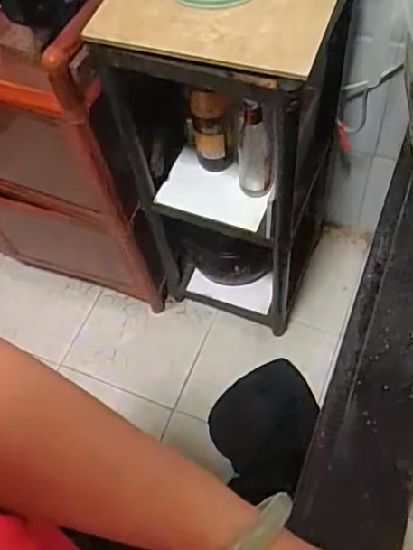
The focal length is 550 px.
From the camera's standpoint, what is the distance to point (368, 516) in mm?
417

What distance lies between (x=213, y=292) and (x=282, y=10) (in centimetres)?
73.2

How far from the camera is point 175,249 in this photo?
3.931ft

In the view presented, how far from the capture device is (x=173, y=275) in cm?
125.1

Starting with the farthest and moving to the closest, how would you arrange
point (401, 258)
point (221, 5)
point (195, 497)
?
1. point (221, 5)
2. point (401, 258)
3. point (195, 497)

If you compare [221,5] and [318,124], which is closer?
[221,5]

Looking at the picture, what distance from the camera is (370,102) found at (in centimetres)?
100.2

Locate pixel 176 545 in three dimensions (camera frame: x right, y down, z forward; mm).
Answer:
(-15, 141, 298)

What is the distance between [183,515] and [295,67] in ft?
1.76

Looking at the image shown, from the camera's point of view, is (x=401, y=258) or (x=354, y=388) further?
(x=401, y=258)

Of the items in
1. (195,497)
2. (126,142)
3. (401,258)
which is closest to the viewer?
(195,497)

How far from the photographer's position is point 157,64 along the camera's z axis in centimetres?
70.4

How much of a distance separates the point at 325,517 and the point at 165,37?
0.57m

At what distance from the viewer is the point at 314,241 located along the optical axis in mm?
1349

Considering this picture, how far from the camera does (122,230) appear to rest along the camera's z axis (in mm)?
1098

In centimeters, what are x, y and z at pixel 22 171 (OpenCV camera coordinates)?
(-34.4, -19.5, 104.5)

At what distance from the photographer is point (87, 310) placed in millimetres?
1385

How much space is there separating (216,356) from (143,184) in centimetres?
48.5

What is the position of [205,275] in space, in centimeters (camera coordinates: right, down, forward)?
(-0.2, 0.1, 126.4)

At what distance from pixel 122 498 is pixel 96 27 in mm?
592

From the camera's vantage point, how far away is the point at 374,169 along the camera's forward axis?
1167 mm

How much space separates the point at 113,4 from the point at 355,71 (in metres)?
0.47
